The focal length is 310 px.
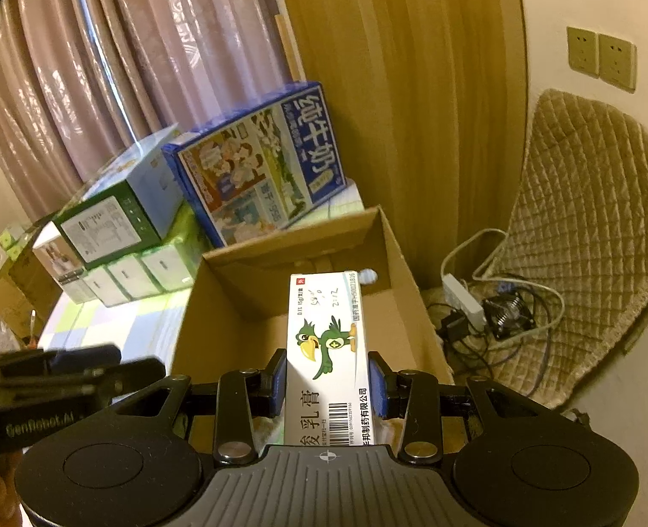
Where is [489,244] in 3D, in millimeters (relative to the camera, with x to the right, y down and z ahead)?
(476, -59, 833)

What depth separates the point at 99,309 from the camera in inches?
21.91

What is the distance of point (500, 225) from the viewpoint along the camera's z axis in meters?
0.82

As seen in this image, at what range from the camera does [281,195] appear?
54.8 centimetres

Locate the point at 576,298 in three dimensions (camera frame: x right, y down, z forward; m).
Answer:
(0.497, 0.060, 0.479)

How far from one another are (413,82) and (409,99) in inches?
1.49

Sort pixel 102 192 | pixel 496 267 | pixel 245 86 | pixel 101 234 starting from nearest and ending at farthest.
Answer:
1. pixel 102 192
2. pixel 101 234
3. pixel 496 267
4. pixel 245 86

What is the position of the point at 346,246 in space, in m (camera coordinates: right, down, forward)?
(0.026, -0.019, 0.362)

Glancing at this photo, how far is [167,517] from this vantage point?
0.112 feet

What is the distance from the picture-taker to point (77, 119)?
3.661 feet

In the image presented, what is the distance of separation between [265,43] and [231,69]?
191 millimetres

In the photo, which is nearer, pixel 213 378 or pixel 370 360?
pixel 370 360

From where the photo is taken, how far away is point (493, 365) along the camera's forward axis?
0.62 metres

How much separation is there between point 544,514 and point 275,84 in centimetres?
148.3

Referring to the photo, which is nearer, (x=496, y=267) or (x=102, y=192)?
(x=102, y=192)

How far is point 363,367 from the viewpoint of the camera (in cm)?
12.9

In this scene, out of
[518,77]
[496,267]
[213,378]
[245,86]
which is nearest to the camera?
[213,378]

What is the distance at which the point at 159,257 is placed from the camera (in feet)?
1.58

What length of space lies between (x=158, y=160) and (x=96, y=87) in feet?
3.81

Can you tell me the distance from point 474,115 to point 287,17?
449 millimetres

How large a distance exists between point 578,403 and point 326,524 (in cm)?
86.9

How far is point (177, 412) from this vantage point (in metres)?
0.07
